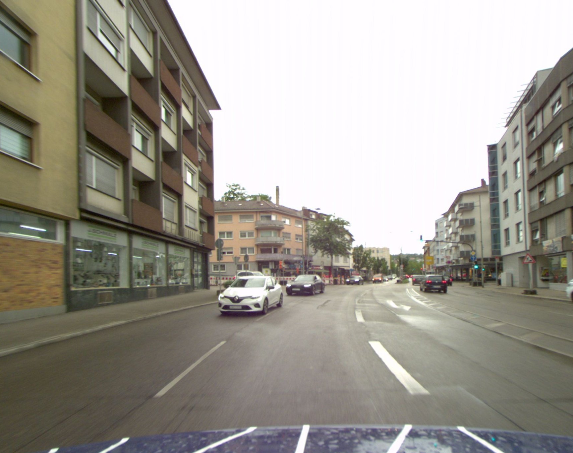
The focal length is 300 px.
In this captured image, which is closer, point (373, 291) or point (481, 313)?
point (481, 313)

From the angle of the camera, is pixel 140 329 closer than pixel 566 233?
Yes

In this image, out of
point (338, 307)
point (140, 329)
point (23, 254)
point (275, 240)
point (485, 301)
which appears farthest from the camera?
point (275, 240)

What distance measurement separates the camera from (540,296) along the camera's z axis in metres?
17.9

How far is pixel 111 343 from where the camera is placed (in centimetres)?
723

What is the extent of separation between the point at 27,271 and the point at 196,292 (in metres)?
13.1

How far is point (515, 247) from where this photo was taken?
1127 inches

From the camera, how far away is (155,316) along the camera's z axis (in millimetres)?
10889

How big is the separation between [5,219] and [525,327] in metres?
16.2

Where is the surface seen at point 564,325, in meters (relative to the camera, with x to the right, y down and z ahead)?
(8.52, 2.97, 8.28)

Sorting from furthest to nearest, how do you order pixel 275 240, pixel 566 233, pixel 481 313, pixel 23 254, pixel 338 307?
pixel 275 240 > pixel 566 233 > pixel 338 307 > pixel 481 313 > pixel 23 254

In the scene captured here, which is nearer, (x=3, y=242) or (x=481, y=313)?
(x=3, y=242)

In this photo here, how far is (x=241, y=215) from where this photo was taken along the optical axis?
174 feet

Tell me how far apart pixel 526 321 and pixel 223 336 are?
959 cm

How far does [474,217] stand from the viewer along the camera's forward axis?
52.3 metres

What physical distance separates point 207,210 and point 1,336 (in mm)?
18055

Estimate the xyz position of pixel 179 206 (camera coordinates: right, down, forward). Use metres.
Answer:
(-6.88, -1.16, 20.54)

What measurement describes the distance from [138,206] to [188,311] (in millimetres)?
5833

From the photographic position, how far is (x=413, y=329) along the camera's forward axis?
7.88m

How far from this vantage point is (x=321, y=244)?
5027 cm

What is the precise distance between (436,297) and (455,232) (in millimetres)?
51748

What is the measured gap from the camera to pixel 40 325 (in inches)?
362

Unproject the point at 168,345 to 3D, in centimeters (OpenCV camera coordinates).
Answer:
(-270, 276, 683)
